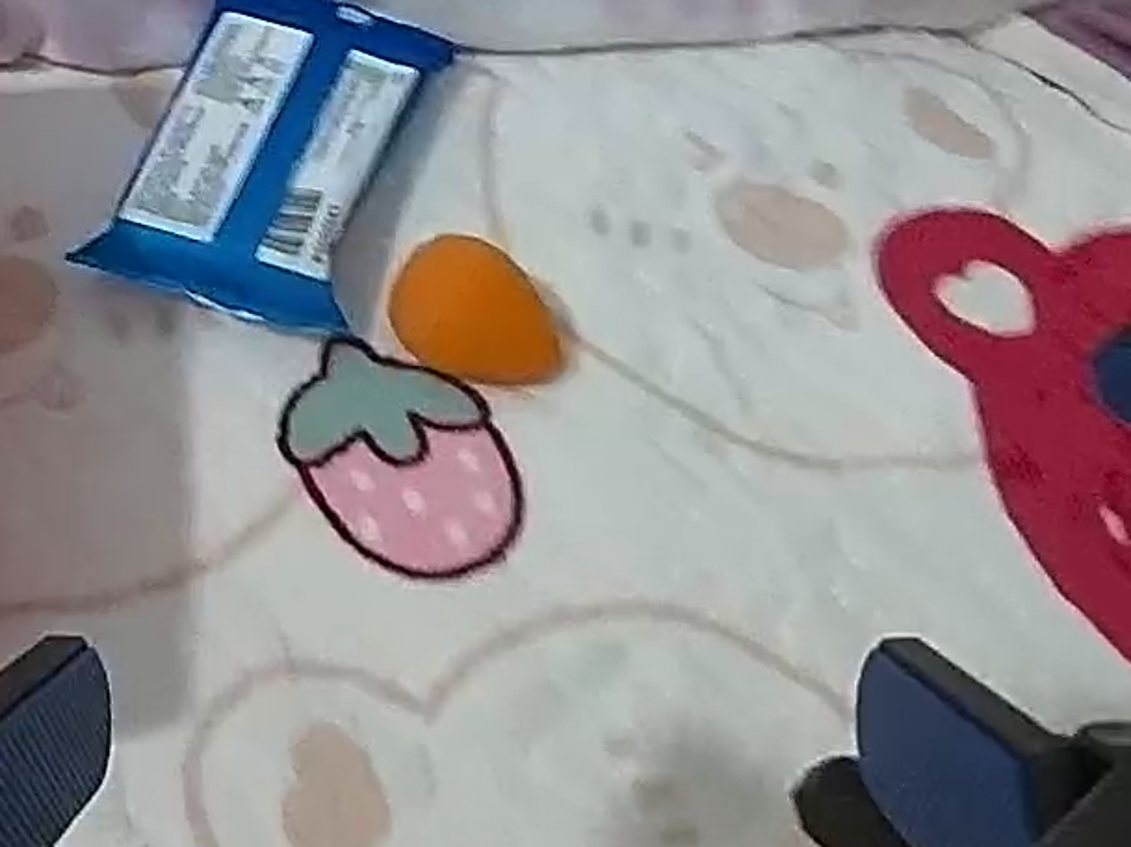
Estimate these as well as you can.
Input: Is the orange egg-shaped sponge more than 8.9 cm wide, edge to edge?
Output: No.
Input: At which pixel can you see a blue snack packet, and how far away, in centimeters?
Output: (x=270, y=143), 42 cm
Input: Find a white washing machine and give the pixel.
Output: White washing machine not visible.
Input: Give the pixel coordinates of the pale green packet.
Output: Not visible.
